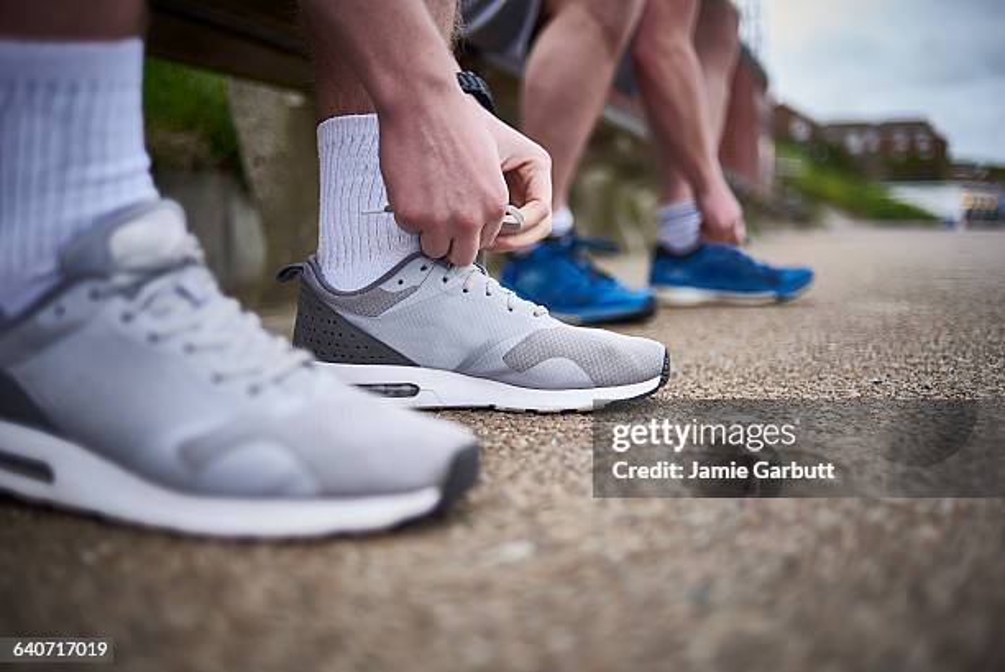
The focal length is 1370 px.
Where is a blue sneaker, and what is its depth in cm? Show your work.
Pixel: (725, 278)
Opposite edges: (651, 275), (812, 281)
Apparent size = sqrt((812 - 651)**2 + (281 - 275)**2) = 161 px
True size ~ 23.0 cm
Distance from the camera = focal length * true size / apparent size = 1370 * 23.0 / 161 = 195.7 cm
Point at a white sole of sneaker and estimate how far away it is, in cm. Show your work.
Pixel: (483, 390)
Opposite edges: (335, 373), (651, 393)
Apparent size = sqrt((651 - 335)**2 + (393 - 373)**2) = 317 px
True size ~ 25.9 cm
Distance from the camera = focal length * true size / apparent size = 1370 * 25.9 / 317 = 111.9 cm
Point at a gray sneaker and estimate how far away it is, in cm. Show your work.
Pixel: (467, 344)
Opposite edges: (299, 311), (664, 380)
Apparent size = sqrt((664 - 299)**2 + (380 - 311)**2) = 371 px
True size ~ 30.2 cm
Distance from the camera = focal length * true size / apparent size = 1370 * 30.2 / 371 = 111.5 cm
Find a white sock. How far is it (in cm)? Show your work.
Pixel: (348, 201)
Opposite edges: (345, 117), (363, 286)
Apparent size = sqrt((363 - 345)**2 + (286 - 117)**2) = 170 px
True size ~ 13.8 cm
Distance from the camera = focal length * true size / apparent size = 1370 * 13.8 / 170 = 111.2 cm
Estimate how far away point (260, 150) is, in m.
1.950
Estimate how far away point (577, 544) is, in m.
0.820
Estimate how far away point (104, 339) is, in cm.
85.6
